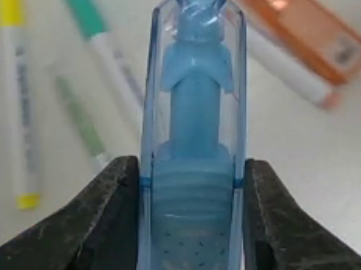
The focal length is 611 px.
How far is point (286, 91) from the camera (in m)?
0.317
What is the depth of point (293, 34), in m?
0.309
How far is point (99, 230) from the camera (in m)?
0.097
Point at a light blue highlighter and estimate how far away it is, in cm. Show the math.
Location: (191, 170)
Edges: (139, 159), (244, 163)
Size in pixels = sqrt((244 - 139)^2 + (163 - 159)^2) = 105 px
True size ≈ 2.5 cm
Distance from the camera = focal length * true size / size in pixels = 611 * 2.5 / 105 = 14.5 cm
